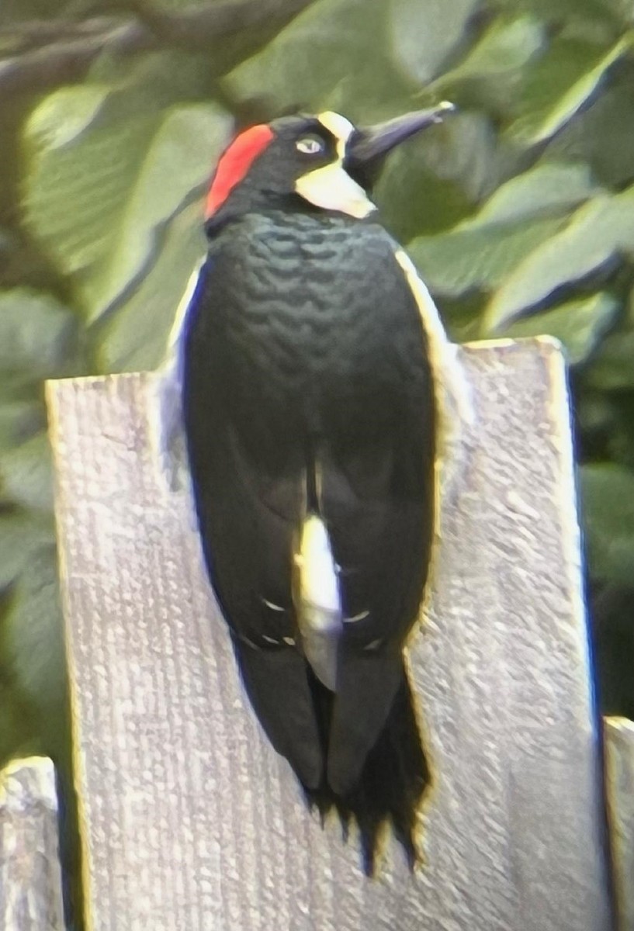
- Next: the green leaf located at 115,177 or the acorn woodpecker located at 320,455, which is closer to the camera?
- The acorn woodpecker.
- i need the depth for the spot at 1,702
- 42.3 cm.
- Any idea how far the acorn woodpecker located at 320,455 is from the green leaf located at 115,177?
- 13.3 cm.
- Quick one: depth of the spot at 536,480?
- 36.0 cm.
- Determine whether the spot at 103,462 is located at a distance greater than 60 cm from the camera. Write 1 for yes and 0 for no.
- 0
